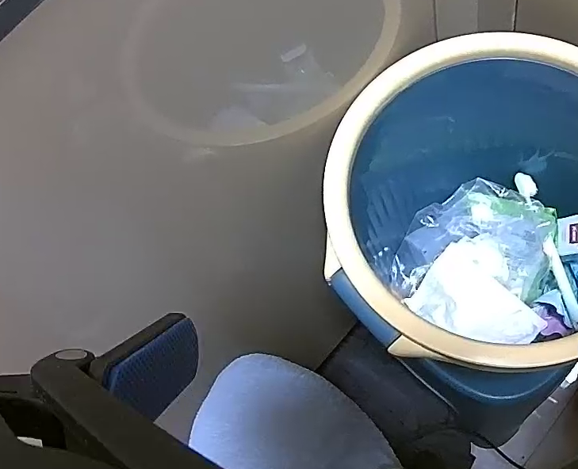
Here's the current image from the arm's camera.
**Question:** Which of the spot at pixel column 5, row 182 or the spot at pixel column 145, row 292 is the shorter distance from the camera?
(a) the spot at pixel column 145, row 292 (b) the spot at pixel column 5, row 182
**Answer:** (b)

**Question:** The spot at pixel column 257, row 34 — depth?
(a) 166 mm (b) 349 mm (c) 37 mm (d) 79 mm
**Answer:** (b)

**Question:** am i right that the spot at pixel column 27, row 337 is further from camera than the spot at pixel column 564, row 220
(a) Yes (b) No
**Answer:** (b)

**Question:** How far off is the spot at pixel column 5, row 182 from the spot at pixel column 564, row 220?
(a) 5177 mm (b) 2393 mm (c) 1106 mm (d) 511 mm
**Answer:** (d)

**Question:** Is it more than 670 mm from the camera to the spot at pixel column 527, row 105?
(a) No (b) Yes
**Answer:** (a)

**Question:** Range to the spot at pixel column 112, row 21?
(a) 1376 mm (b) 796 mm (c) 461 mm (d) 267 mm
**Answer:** (d)

